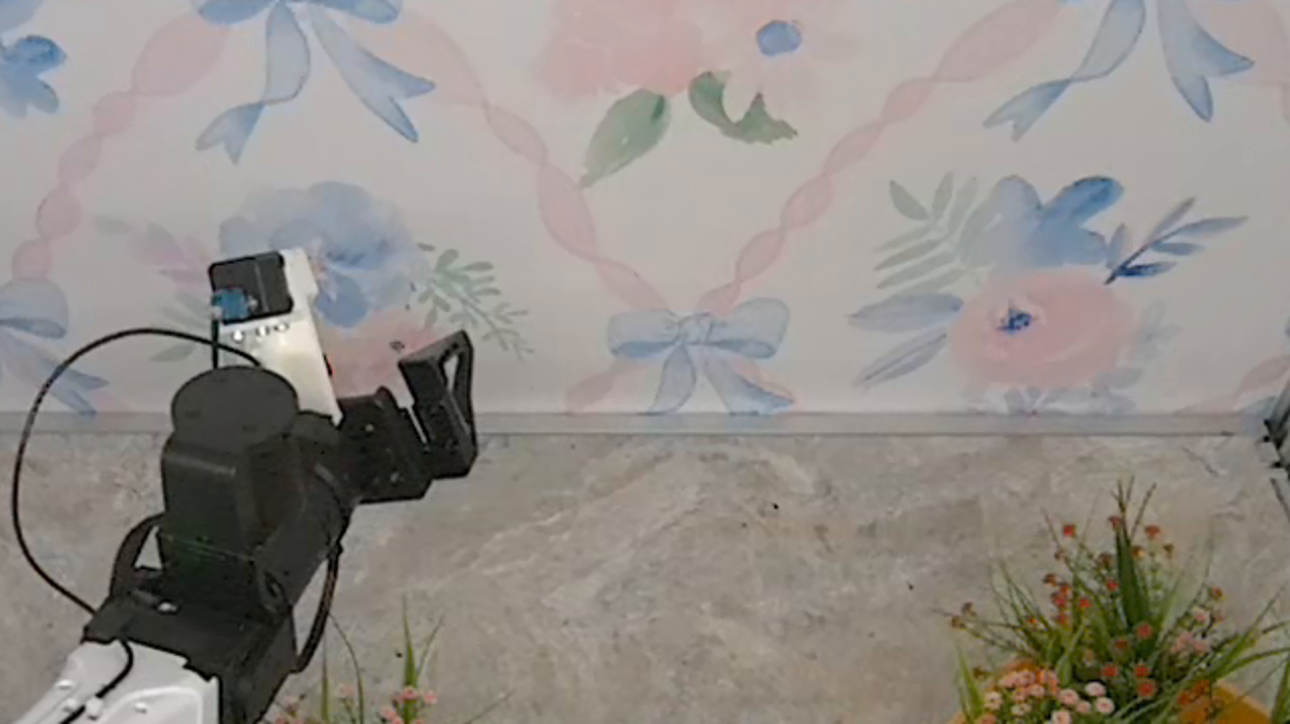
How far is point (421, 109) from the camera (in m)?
1.044
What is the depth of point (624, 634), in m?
1.101
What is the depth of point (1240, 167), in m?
1.083
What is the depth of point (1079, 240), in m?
1.128
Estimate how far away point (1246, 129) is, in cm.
105.6
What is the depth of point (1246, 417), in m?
1.265
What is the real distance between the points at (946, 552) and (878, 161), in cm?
30.0
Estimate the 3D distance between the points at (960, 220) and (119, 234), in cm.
62.7
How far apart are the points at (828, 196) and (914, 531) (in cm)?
26.6
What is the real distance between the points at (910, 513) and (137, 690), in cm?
73.9
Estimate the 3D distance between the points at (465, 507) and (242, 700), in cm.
53.0
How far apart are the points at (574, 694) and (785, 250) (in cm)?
37.6
